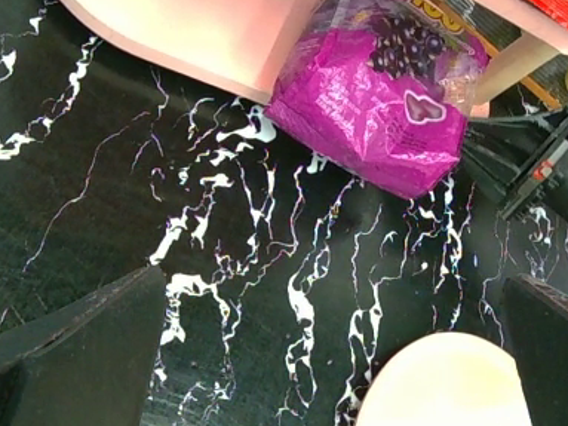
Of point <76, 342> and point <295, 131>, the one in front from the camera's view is point <76, 342>.
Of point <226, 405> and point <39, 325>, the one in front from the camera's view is point <39, 325>.
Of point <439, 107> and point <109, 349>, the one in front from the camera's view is point <109, 349>.
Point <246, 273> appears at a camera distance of 394 mm.
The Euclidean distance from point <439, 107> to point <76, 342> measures 350 mm.
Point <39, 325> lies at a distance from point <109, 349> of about 14 mm.
